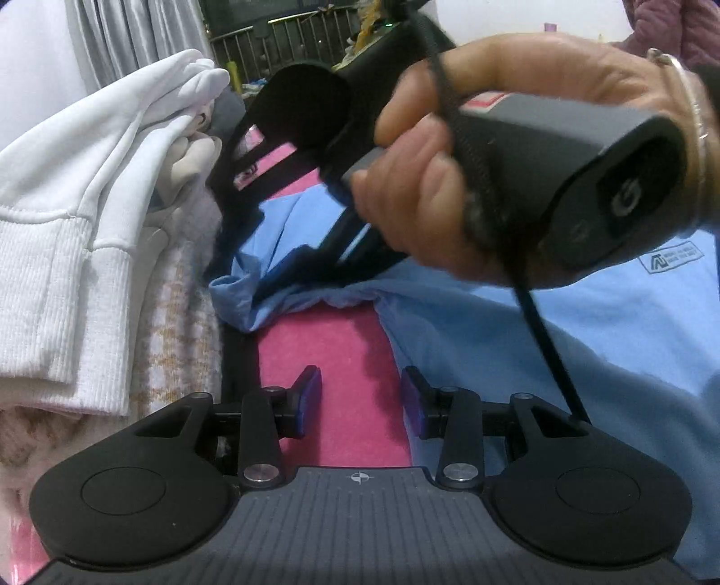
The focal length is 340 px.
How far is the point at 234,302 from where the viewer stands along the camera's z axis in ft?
0.548

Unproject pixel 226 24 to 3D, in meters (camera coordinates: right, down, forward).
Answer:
(-1.069, -2.134, 1.836)

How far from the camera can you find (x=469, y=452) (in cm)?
6.7

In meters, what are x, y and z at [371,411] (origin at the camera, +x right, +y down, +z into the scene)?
(0.004, 0.050, 0.141)

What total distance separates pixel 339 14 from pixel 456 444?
2956mm

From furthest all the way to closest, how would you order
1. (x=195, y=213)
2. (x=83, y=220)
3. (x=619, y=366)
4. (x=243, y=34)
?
(x=243, y=34)
(x=195, y=213)
(x=619, y=366)
(x=83, y=220)

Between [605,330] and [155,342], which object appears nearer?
[155,342]

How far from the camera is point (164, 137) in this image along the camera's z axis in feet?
0.465

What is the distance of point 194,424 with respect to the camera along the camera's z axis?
0.241 feet

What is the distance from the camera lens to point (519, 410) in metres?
0.083

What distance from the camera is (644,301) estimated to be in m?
0.145

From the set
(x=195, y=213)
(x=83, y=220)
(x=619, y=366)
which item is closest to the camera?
(x=83, y=220)

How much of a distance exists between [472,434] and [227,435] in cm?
6.9

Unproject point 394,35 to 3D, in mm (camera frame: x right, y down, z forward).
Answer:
(14, -113, 114)

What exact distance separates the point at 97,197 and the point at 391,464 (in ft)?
0.509

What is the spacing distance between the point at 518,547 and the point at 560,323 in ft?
0.457

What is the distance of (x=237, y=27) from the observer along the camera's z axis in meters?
1.873

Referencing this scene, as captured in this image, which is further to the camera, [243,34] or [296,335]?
[243,34]

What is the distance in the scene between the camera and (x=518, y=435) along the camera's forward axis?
7.6 centimetres

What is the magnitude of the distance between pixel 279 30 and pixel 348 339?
284.1 cm

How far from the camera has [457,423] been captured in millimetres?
80

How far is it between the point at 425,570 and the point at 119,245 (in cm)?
12.8

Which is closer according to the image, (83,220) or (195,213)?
(83,220)
